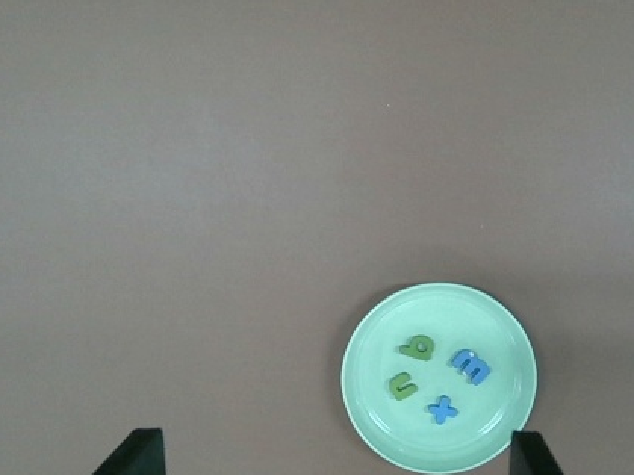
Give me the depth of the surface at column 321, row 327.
Looks like 0.627 m.
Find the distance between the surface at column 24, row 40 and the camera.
It's about 0.645 m away.
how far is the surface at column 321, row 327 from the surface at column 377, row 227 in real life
It comes to 0.122 m.
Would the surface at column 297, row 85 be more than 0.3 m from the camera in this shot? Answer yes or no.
yes
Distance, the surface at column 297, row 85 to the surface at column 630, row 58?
Around 0.354 m, point to point.
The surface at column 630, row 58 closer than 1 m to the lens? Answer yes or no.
yes
